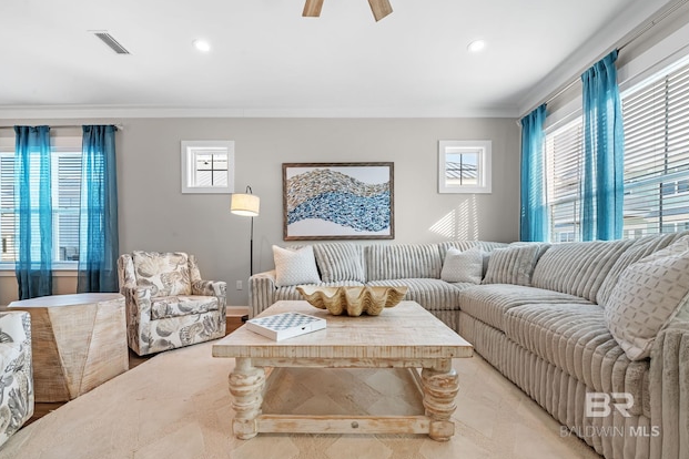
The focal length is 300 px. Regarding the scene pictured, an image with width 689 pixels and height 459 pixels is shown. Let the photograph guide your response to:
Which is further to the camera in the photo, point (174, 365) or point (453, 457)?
point (174, 365)

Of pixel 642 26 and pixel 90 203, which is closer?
pixel 642 26

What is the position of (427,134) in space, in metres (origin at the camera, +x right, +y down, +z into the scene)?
(1.04, -1.19, 3.82)

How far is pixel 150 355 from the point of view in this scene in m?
2.49

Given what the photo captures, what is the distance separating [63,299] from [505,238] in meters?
4.32

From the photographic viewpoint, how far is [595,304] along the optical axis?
1.89 metres

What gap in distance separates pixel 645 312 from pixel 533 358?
2.26ft

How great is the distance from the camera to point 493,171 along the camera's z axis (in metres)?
3.82

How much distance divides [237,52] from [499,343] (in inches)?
122

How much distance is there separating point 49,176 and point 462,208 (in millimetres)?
5068

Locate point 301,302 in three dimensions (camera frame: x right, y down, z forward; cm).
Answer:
(-30, 51, 214)

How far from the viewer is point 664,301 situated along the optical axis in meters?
1.14

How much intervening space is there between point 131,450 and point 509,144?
4.40m

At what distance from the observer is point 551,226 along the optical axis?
3.32 meters

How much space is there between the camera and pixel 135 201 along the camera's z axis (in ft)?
12.4

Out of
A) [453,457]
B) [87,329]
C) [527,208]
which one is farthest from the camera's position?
[527,208]

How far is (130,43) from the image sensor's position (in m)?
2.50

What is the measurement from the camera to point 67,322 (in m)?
1.81

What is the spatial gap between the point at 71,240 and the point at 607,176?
225 inches

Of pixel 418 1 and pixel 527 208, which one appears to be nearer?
pixel 418 1

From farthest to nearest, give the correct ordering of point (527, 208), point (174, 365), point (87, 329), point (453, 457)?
point (527, 208) > point (174, 365) > point (87, 329) > point (453, 457)

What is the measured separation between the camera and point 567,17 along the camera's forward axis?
2.25 meters

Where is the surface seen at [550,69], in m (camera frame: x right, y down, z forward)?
(2.00, -1.56, 2.97)
